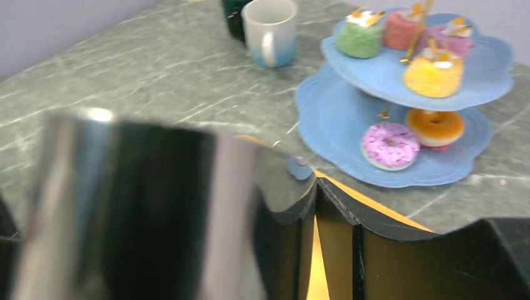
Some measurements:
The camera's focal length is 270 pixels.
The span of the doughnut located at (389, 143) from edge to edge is 66 mm.
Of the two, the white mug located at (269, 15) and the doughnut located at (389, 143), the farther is the white mug.
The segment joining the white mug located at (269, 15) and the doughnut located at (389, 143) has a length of 308 mm.
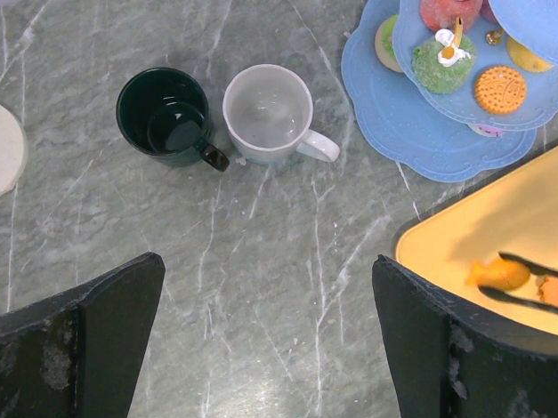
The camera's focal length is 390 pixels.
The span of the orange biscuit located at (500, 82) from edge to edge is 50 mm.
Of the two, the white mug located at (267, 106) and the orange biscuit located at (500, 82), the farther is the white mug.
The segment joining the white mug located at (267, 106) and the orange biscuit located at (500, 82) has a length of 239 mm.
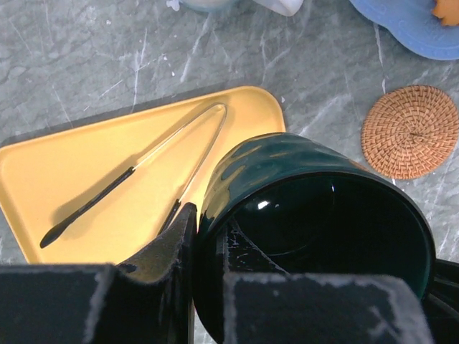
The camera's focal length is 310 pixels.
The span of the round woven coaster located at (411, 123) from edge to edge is 100 mm.
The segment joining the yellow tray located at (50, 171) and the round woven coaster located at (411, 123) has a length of 377 mm.
